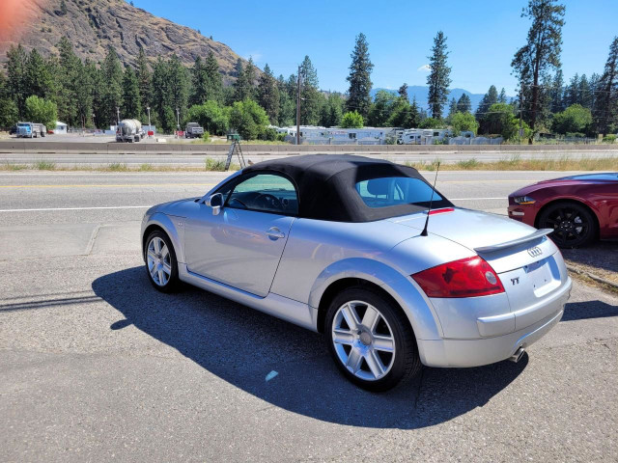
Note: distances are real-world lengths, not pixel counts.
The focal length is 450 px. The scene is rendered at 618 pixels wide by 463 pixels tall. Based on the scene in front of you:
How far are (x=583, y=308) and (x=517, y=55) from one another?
75.8 meters

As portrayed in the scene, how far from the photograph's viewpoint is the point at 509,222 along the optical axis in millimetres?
3488

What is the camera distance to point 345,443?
2.52 metres

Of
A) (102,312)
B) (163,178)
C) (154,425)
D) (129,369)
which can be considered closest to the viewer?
(154,425)

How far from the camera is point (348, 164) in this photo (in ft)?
12.3

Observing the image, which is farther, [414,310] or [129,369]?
[129,369]

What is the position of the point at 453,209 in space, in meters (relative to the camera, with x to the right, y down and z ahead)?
(1.19, -0.18, 3.75)

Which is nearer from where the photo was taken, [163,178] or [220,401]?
[220,401]

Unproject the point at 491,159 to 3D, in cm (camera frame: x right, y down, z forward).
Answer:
(1278, -503, 3178)

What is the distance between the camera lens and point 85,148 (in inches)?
1296

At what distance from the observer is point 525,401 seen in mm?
2938

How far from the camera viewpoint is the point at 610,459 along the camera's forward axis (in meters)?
2.40

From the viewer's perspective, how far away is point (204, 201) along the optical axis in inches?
173

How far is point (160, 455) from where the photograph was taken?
2.40 meters

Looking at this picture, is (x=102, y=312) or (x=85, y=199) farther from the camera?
(x=85, y=199)

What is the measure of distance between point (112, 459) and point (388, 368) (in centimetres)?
165

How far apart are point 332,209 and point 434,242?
2.64 feet

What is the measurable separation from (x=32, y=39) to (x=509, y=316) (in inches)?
118

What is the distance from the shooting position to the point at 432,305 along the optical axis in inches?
105

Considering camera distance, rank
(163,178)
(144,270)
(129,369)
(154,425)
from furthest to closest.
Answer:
(163,178) → (144,270) → (129,369) → (154,425)

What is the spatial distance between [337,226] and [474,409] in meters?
1.48

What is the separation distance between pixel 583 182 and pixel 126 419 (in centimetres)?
670

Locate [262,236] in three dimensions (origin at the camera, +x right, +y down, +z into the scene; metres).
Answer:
(-0.38, 0.04, 3.65)
